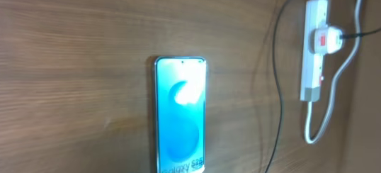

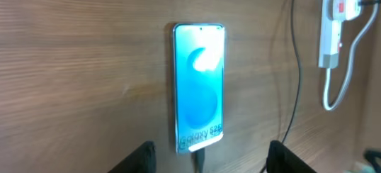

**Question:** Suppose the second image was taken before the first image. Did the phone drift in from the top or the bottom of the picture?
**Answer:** the top

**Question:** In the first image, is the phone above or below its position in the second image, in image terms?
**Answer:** below

